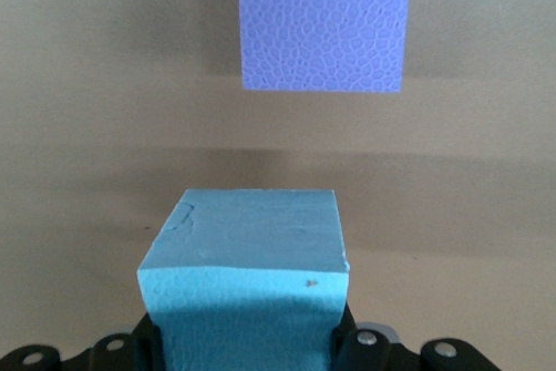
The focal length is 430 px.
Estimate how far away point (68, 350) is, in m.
0.311
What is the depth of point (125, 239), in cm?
26.7
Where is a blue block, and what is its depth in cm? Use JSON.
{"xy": [243, 270], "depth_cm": 12.6}
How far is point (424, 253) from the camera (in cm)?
24.5
